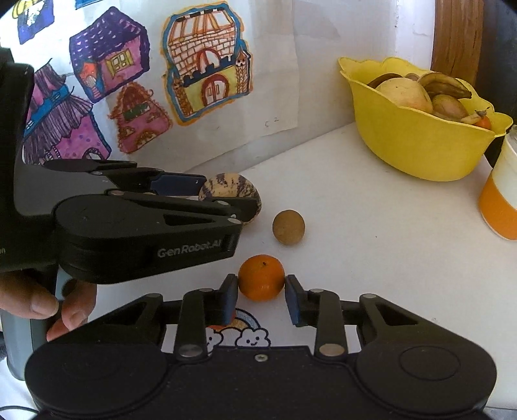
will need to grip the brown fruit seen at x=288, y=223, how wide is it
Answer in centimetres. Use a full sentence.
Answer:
Width-wise, the brown fruit seen at x=288, y=223 comes in at 2.6 centimetres.
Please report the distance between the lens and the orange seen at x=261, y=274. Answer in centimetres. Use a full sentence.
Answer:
The orange seen at x=261, y=274 lies at roughly 13.5 centimetres from the camera.
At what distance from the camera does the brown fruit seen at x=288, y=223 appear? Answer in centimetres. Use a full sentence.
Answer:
Along the camera's viewing axis, the brown fruit seen at x=288, y=223 is 18.9 centimetres out.
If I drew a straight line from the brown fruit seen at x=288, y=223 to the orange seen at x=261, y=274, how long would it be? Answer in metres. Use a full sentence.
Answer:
The Euclidean distance from the brown fruit seen at x=288, y=223 to the orange seen at x=261, y=274 measures 0.064 metres.
